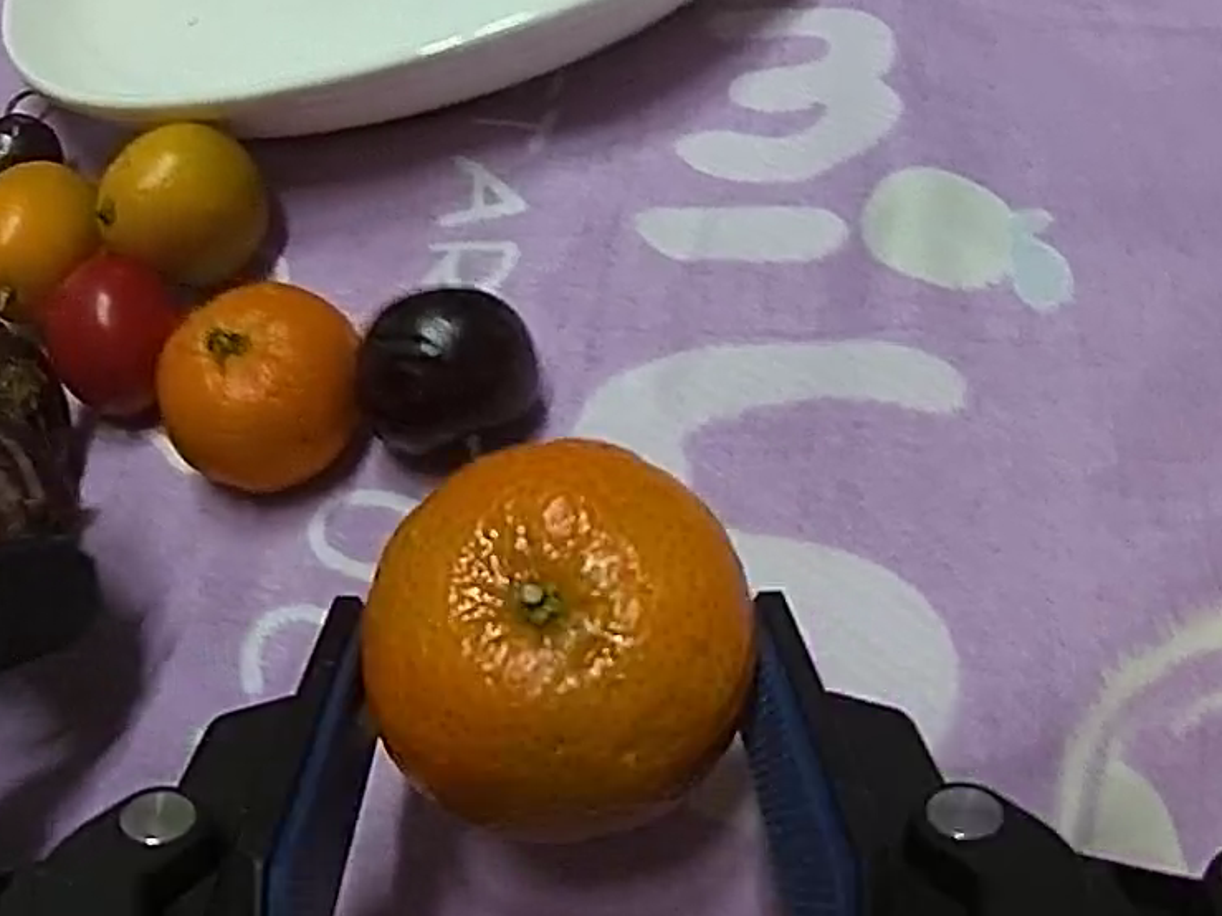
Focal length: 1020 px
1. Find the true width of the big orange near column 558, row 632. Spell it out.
four centimetres
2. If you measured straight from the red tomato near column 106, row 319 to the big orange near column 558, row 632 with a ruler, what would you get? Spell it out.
thirteen centimetres
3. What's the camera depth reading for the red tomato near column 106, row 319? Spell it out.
nineteen centimetres
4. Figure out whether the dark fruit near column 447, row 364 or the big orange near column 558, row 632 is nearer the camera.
the big orange
